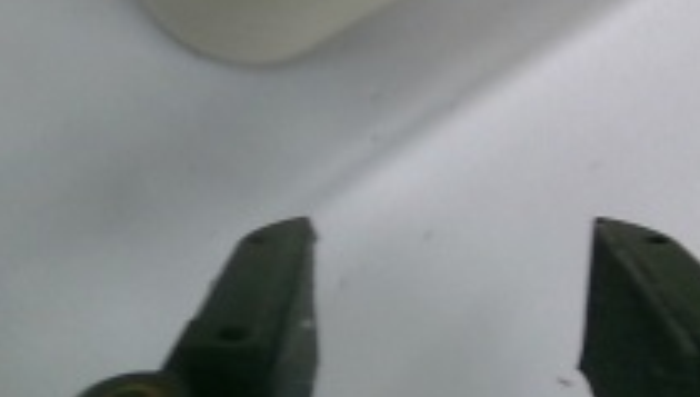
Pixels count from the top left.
the spot at pixel (115, 188) vs the spot at pixel (655, 105) nearer:
the spot at pixel (115, 188)
farther of the spot at pixel (685, 111) and the spot at pixel (368, 305):
the spot at pixel (685, 111)
line length the spot at pixel (368, 305) to the spot at pixel (325, 238):
0.7 in
